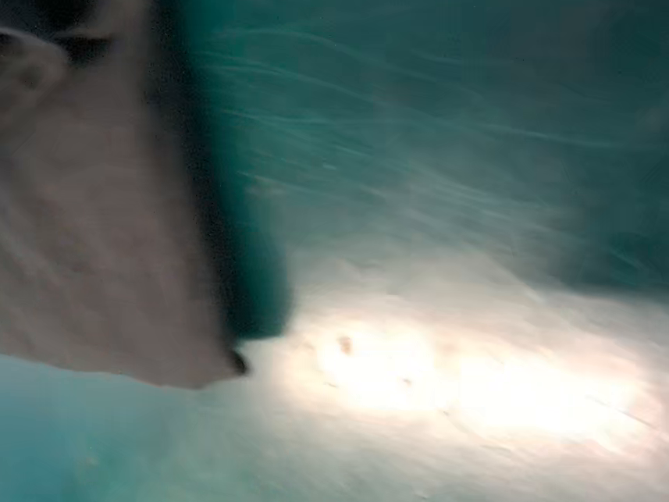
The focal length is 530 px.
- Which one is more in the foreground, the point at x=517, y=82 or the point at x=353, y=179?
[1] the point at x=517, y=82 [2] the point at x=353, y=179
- 1
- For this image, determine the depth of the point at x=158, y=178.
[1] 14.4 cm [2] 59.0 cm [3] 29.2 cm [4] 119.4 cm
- 1
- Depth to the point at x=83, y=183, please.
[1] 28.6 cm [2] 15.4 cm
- 2
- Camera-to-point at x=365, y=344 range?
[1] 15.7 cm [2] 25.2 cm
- 1
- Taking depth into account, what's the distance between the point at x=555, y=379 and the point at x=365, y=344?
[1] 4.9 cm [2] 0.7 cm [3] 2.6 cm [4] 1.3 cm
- 1
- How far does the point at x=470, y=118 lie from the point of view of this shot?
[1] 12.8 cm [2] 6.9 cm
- 1
